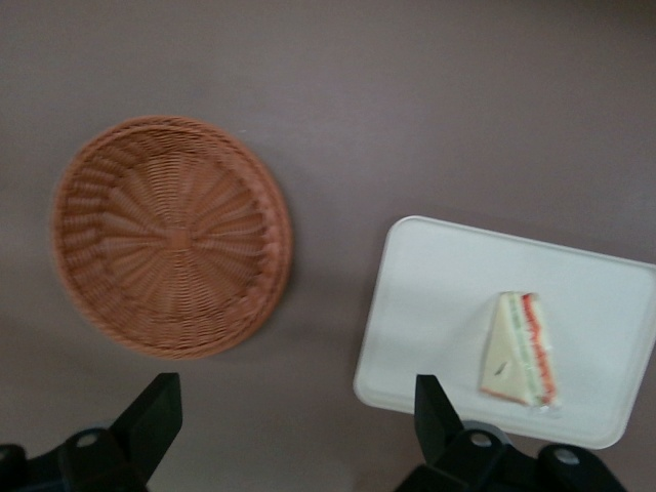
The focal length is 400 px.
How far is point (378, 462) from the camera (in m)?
0.566
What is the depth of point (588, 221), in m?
0.512
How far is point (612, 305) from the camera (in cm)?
52.7
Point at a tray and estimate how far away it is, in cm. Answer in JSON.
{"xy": [440, 309], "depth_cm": 53.2}
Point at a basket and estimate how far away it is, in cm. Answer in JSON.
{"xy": [168, 236], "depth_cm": 51.5}
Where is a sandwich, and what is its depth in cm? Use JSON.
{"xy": [521, 349], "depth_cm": 47.7}
